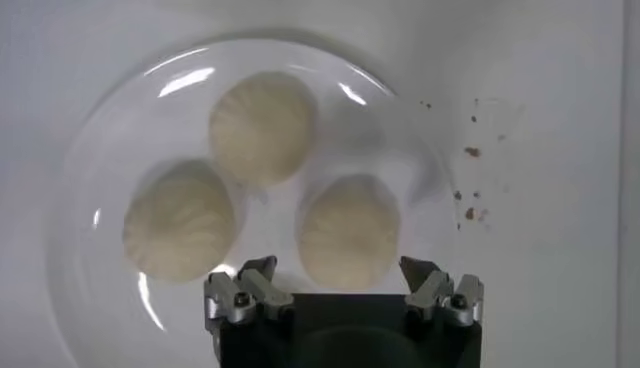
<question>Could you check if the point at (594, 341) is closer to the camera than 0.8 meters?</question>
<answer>Yes</answer>
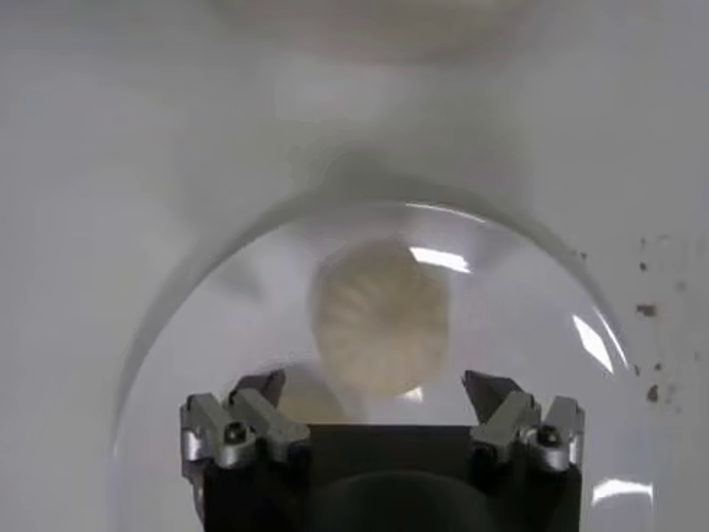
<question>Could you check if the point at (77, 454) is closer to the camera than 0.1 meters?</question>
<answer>No</answer>
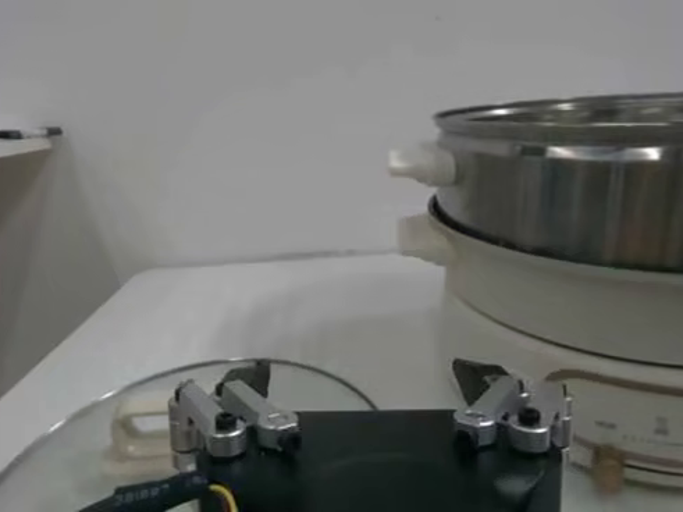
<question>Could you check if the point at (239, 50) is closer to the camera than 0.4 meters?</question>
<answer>No</answer>
